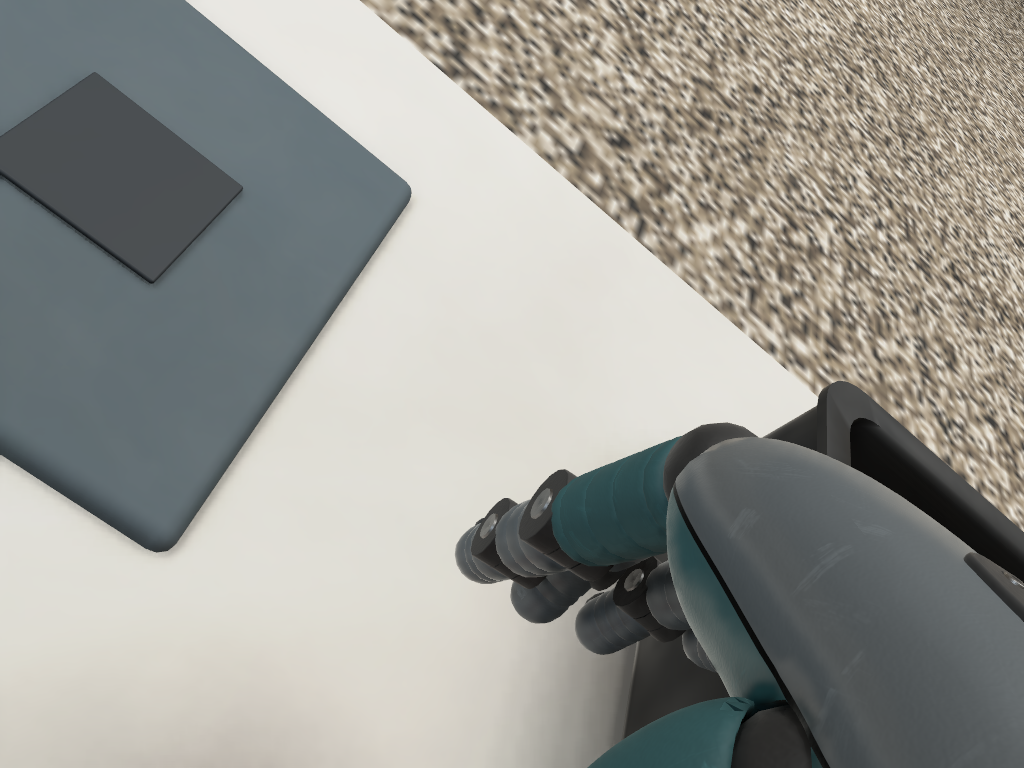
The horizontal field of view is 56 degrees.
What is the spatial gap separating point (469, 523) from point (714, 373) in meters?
0.195

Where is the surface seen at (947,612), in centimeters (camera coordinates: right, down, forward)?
(4.2, 2.2, 9.3)

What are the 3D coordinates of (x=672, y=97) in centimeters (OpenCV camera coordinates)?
(10.5, -18.8, 63.6)

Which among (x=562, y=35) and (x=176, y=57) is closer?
(x=176, y=57)

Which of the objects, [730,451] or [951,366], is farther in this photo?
[951,366]

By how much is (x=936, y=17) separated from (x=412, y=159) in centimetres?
115.9

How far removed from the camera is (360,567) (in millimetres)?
296

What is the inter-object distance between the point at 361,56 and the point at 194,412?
0.719 feet

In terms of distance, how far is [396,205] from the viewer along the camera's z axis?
0.387 m

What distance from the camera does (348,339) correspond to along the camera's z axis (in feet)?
1.120

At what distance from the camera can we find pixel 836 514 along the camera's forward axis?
111 mm

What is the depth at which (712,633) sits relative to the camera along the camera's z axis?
112 mm

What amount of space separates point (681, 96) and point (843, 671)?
1.977 ft

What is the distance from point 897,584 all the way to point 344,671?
20.7cm

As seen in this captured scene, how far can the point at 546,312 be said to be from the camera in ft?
1.380

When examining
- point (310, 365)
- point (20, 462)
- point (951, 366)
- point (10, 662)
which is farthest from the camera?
point (951, 366)

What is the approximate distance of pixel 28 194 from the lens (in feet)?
0.930

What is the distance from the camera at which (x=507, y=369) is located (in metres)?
0.385

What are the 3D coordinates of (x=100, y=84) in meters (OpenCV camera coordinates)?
(-0.136, -0.099, 0.321)

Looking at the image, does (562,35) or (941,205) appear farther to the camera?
(941,205)

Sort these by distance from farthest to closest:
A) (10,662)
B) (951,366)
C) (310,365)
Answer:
(951,366) → (310,365) → (10,662)

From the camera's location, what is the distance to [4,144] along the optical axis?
28.6 centimetres

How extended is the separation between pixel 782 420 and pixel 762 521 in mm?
398
